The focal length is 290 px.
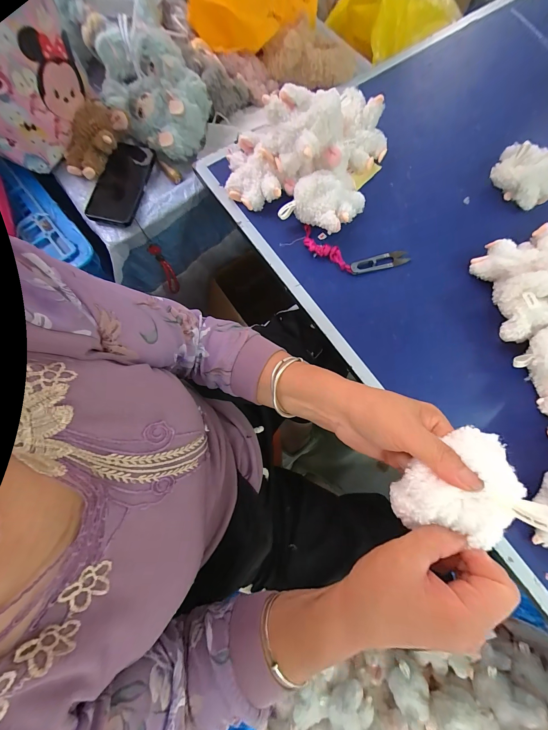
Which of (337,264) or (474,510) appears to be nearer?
(474,510)

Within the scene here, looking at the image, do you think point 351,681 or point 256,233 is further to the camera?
point 351,681

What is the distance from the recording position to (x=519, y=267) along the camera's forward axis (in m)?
0.411

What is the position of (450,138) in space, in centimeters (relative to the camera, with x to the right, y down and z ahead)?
(32.7, -41.9, 52.9)

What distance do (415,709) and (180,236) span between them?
0.983 meters

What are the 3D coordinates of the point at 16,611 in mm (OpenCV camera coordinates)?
(-145, 139, 161)

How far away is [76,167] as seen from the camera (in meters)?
0.486

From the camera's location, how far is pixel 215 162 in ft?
1.589

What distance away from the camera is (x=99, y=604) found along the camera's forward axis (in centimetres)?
19.4

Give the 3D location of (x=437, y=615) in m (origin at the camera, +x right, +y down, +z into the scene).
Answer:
(0.109, 0.166, 0.190)

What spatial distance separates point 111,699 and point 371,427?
0.950 ft

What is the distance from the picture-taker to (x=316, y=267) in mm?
458

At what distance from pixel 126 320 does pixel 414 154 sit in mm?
565

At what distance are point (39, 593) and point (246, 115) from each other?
715 millimetres

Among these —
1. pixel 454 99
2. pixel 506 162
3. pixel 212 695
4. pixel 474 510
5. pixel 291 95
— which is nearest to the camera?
pixel 474 510

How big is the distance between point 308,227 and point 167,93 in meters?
0.316

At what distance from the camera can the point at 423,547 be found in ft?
0.701

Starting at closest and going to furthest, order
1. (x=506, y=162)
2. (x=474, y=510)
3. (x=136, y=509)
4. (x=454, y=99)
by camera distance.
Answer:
(x=474, y=510)
(x=136, y=509)
(x=506, y=162)
(x=454, y=99)

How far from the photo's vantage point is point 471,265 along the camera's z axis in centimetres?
45.0

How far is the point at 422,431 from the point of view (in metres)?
0.229

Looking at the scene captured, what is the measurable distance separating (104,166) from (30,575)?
587mm

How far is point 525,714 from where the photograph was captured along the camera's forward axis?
530mm

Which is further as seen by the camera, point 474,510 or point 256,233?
point 256,233
